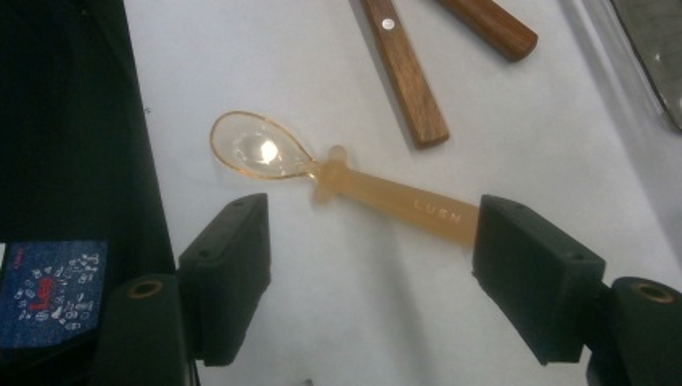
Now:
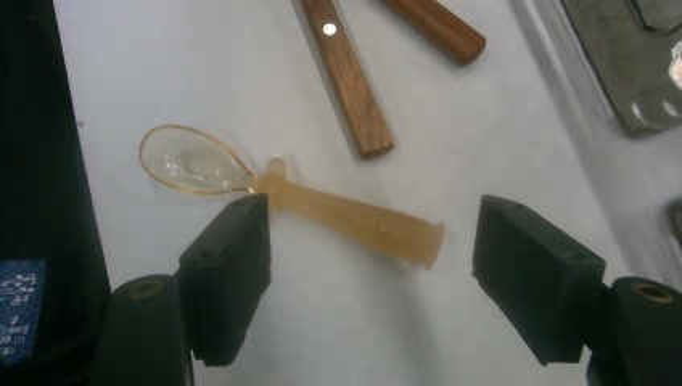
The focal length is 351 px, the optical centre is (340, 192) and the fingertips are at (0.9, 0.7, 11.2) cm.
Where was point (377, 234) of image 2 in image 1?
[437, 219]
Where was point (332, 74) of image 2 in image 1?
[390, 67]
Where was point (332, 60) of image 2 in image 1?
[390, 53]
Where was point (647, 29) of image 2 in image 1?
out of view
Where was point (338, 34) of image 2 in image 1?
[396, 29]
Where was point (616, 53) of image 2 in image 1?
[666, 52]
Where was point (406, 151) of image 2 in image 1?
[459, 142]
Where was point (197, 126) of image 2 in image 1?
[262, 113]
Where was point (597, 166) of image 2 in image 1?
[645, 161]
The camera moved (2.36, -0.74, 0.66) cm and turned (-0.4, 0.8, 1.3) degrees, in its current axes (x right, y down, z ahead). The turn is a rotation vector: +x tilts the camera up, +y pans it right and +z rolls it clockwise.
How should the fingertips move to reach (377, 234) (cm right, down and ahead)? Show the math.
Match in image 1: (437, 219)
Lens distortion: small
Corrected for the turn = (437, 219) rotated by (0.4, -0.8, -1.3) degrees = (432, 214)
Shift in x = 432 - 377 = 55 px
Pixels from centre = 432 - 340 = 92 px
Depth = (focal length * move right - pixels from centre * move ahead) / shift = (351 * 2.36 - 92 * 0.66) / 55 = (828.36 - 60.72) / 55 = 767.64 / 55 = 14.0 cm
Right of the camera = (x - centre x) * depth / focal length = (377 - 340) * 14.0 / 351 = 1.5 cm
Down from the camera = (y - centre y) * depth / focal length = (234 - 192) * 14.0 / 351 = 1.7 cm
From the fingertips = (right, down, depth) - fingertips = (1.5, 1.7, 14.0) - (0.9, 0.7, 11.2) = (0.6, 1.0, 2.8) cm
Would the fingertips close on that exact spot? no
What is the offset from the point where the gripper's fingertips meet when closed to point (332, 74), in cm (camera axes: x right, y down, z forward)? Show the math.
Match in image 1: (390, 67)
Lens distortion: small
Corrected for the turn = (390, 67) rotated by (0.4, -0.8, -1.3) degrees = (382, 63)
Shift in x = 382 - 332 = 50 px
Pixels from centre = 382 - 340 = 42 px
Depth = (focal length * move right - pixels from centre * move ahead) / shift = (351 * 2.36 - 42 * 0.66) / 50 = (828.36 - 27.72) / 50 = 800.64 / 50 = 16.0 cm
Right of the camera = (x - centre x) * depth / focal length = (332 - 340) * 16.0 / 351 = -0.4 cm
Down from the camera = (y - centre y) * depth / focal length = (74 - 192) * 16.0 / 351 = -5.4 cm
From the fingertips = (right, down, depth) - fingertips = (-0.4, -5.4, 16.0) - (0.9, 0.7, 11.2) = (-1.3, -6.1, 4.8) cm
Would the fingertips close on that exact spot? no
